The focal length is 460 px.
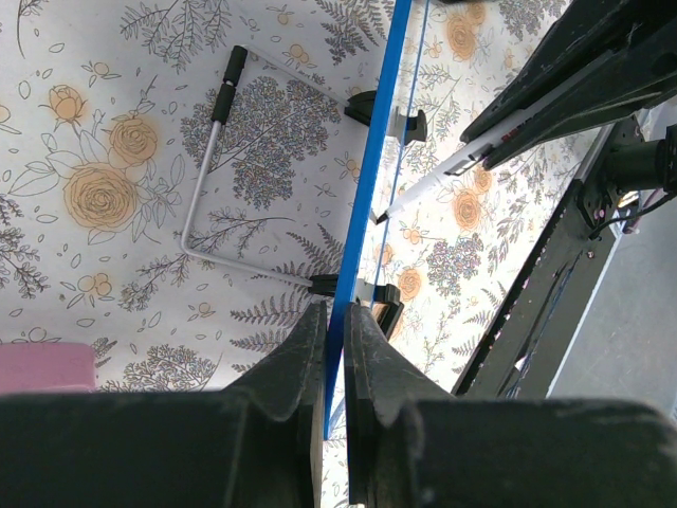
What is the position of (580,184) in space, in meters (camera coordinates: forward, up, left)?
(0.569, 0.088, -0.307)

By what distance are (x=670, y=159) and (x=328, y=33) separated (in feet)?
1.470

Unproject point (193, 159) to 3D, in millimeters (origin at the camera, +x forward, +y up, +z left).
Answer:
(303, 63, 96)

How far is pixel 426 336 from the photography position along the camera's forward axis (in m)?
0.424

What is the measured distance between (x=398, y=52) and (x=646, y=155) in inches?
21.62

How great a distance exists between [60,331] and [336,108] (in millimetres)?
250

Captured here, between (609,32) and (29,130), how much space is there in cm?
28.7

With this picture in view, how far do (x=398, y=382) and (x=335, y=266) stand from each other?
28.8 centimetres

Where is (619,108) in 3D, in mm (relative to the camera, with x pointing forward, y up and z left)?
(202, 66, -127)

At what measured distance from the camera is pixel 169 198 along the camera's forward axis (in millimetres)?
295

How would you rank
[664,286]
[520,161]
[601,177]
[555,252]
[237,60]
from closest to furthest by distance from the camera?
[237,60]
[520,161]
[555,252]
[601,177]
[664,286]

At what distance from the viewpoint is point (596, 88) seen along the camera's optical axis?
6.72 inches

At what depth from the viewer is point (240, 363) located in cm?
32.1

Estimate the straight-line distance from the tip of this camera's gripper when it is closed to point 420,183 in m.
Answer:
0.092

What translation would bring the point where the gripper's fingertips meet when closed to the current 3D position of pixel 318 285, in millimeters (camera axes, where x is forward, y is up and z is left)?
(207, -4, 16)

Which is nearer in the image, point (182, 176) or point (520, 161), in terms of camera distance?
point (182, 176)

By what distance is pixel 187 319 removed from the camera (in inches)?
11.86

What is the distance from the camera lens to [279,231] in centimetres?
33.9

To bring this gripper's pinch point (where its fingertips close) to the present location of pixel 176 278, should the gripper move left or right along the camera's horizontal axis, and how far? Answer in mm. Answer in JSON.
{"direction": "left", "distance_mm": 106}

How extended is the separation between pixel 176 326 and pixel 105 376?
49mm

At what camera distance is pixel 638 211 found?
0.656m

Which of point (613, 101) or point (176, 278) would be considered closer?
point (613, 101)

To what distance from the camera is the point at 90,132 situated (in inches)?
10.61

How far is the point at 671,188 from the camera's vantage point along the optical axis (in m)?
0.544

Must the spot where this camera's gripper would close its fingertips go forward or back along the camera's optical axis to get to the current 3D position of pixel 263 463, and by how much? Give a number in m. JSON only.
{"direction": "back", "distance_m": 0.107}

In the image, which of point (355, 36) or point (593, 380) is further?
point (593, 380)

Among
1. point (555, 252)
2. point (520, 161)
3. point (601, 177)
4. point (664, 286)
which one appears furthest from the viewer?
point (664, 286)
